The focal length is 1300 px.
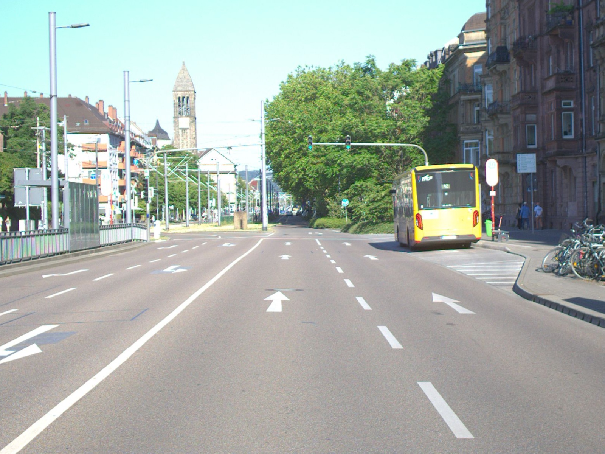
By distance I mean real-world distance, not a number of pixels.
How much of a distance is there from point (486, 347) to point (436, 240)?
3366cm

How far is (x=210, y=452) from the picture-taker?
8470 mm

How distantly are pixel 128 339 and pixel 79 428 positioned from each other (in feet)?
22.2

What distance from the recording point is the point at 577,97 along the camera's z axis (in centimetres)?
7078

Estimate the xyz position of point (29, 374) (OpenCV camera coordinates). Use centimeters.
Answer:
(-272, 146, 1296)

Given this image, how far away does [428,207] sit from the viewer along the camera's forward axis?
48849 mm

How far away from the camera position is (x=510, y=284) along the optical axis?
2821 cm

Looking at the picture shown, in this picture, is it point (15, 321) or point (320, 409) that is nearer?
point (320, 409)

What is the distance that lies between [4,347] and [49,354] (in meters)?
1.38

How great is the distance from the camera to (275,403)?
1067cm

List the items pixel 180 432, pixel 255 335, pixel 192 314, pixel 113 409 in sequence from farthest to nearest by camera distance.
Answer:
pixel 192 314 > pixel 255 335 > pixel 113 409 > pixel 180 432

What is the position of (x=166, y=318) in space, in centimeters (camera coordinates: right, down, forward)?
(-202, 135, 1923)

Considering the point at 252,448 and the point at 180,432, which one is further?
the point at 180,432

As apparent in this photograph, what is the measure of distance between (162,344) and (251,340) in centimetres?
119

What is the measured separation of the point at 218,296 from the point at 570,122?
1983 inches

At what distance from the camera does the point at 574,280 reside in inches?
1049

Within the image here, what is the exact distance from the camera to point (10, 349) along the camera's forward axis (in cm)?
1556

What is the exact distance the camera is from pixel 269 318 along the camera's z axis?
19136 mm

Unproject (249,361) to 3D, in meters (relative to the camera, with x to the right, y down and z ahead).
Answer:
(-0.56, 1.41, 13.71)

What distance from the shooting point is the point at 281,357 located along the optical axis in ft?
46.2

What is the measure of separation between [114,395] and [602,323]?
9408mm

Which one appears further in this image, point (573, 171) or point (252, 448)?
point (573, 171)

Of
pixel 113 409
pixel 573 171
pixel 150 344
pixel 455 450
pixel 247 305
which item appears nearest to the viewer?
pixel 455 450
